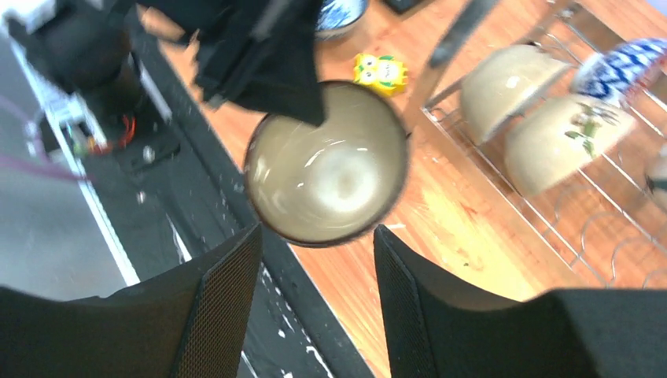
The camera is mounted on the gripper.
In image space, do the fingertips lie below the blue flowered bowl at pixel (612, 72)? yes
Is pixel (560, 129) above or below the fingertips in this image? above
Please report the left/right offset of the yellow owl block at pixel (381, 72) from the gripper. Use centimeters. right by 7.2
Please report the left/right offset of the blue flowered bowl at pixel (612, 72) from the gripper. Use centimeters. right by 29.1
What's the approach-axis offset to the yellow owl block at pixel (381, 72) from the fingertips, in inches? 12.8
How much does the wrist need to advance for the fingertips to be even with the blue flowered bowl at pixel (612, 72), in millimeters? 227
